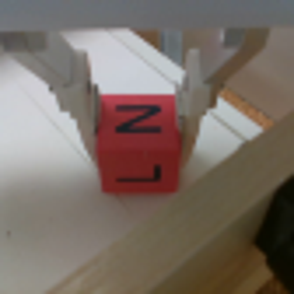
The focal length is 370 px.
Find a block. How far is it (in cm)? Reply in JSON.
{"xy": [138, 148], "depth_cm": 17.0}
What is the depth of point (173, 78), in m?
0.221
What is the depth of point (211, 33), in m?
0.298
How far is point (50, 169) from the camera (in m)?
0.184
